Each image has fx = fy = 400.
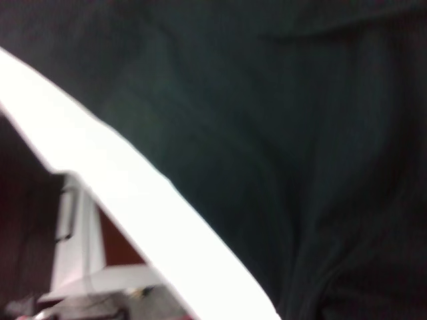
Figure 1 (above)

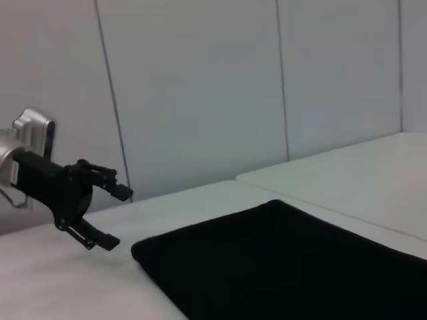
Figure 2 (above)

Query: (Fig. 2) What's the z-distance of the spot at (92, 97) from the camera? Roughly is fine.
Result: 81 centimeters
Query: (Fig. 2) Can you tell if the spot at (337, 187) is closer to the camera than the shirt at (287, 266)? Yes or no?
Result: no
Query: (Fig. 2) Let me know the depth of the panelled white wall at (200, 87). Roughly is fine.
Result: 90 centimeters
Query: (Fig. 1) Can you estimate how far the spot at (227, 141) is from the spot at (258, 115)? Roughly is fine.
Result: 3 centimeters
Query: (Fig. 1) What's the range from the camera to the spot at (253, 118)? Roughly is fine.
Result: 29 centimeters
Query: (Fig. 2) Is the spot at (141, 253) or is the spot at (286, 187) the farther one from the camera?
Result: the spot at (286, 187)
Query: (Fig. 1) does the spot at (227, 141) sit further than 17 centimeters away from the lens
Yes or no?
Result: yes
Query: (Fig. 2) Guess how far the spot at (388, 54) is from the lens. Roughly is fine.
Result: 111 centimeters
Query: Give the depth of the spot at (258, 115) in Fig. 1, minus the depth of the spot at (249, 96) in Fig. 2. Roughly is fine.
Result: -66 centimeters
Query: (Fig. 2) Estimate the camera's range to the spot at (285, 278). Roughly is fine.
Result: 45 centimeters
